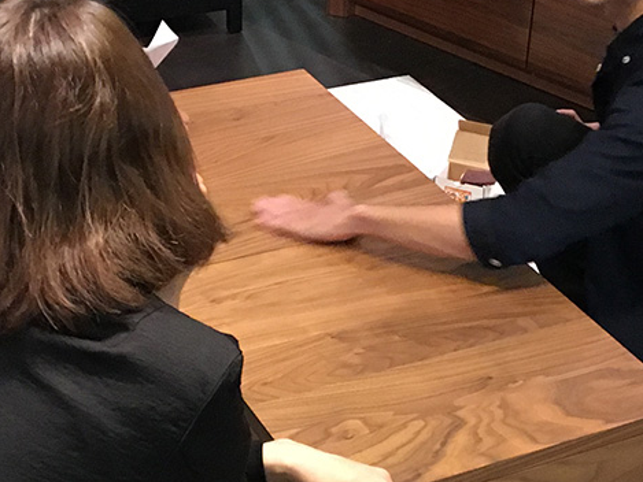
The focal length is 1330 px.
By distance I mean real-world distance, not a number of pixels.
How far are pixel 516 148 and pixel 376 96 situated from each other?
0.97m

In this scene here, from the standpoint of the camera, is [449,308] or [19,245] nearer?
[19,245]

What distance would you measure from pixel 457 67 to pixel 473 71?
0.15 feet

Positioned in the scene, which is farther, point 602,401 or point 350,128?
point 350,128

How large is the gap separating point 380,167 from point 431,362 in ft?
1.65

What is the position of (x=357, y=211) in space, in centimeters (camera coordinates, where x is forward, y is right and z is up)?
(194, 5, 4)

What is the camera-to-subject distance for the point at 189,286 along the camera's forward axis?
1.86 m

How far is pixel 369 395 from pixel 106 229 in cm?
70

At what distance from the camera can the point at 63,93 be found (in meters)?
1.02

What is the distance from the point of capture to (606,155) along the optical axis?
1923 millimetres

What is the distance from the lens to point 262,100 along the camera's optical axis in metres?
2.35

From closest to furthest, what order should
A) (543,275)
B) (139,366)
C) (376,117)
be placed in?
1. (139,366)
2. (543,275)
3. (376,117)

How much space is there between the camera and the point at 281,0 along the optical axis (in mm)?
3888

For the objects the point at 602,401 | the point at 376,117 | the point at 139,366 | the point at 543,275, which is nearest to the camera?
the point at 139,366

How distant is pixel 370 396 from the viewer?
1.67 metres

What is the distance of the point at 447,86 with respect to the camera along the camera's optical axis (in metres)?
3.41

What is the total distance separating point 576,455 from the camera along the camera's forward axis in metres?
1.66

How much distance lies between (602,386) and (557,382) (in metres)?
0.06

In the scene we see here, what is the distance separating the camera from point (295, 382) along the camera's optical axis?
5.53 ft

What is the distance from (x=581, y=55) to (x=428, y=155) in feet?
1.70

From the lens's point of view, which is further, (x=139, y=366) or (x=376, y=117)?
(x=376, y=117)

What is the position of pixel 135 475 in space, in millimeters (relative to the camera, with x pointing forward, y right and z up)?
(1015, -143, -180)

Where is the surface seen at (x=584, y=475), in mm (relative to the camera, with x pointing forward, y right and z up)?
(1692, 326, -292)
